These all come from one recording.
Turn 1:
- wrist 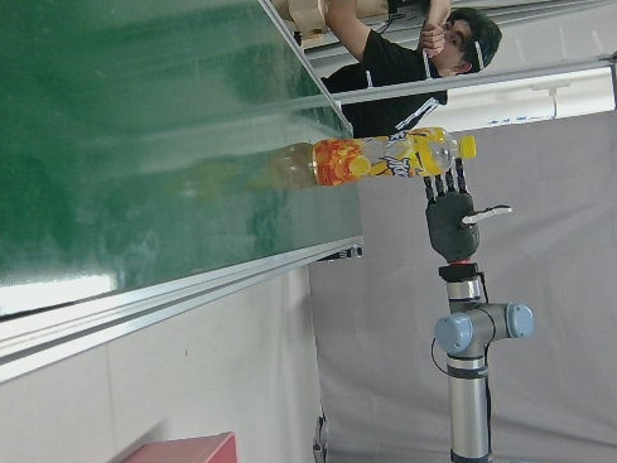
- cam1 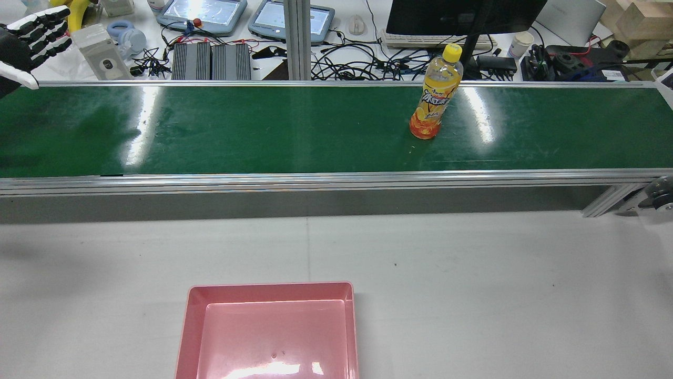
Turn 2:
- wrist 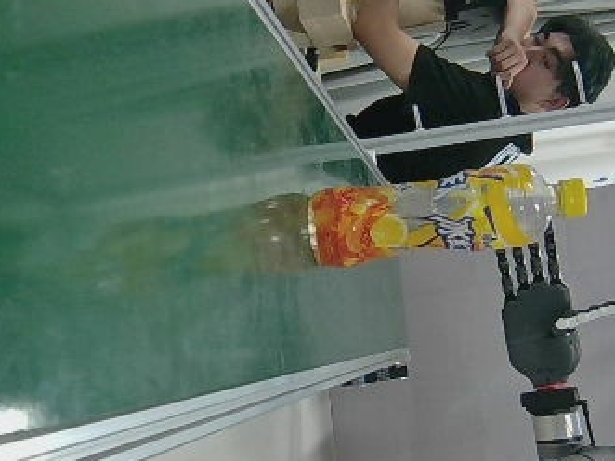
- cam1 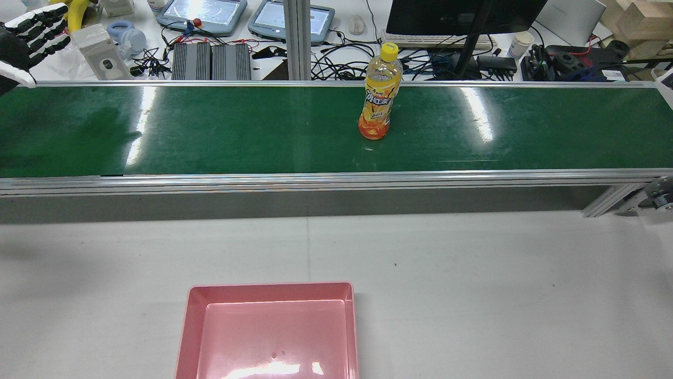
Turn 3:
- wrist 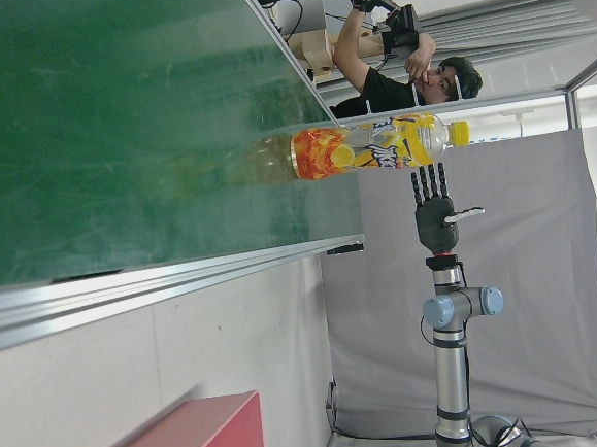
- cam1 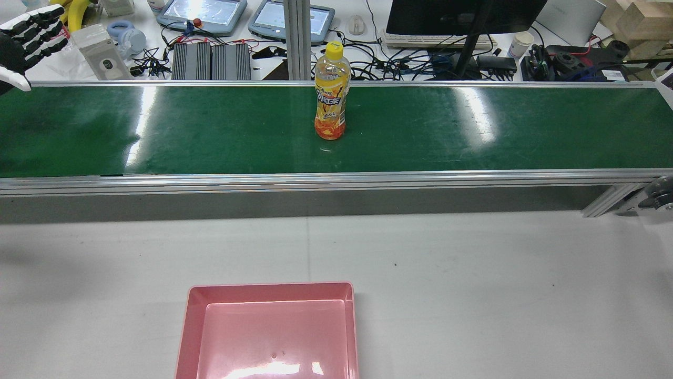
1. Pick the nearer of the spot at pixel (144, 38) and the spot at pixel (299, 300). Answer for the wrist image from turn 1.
the spot at pixel (144, 38)
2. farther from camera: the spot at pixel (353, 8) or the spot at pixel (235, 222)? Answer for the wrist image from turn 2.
The spot at pixel (353, 8), I'd say.
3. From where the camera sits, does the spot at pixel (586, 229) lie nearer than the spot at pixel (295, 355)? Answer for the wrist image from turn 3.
no
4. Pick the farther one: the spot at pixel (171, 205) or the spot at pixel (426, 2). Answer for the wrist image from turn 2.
Farther: the spot at pixel (426, 2)
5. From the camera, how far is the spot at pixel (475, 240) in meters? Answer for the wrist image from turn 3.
The depth is 1.61 m.
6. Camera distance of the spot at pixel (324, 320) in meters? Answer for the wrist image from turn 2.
About 0.73 m.
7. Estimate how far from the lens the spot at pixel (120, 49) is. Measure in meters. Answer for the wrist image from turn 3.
Close to 0.24 m.
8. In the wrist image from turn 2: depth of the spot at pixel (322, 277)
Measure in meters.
Approximately 0.75 m.
